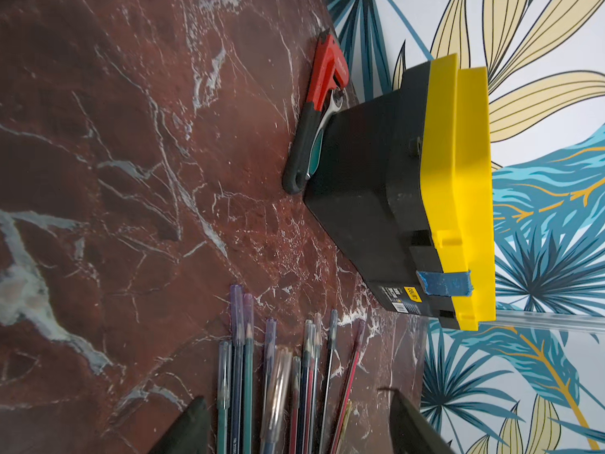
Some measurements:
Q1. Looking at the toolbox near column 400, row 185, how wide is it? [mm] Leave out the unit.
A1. 176

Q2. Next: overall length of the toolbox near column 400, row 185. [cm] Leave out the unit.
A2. 33.6

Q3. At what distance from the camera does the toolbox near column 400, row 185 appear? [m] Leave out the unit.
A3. 0.238

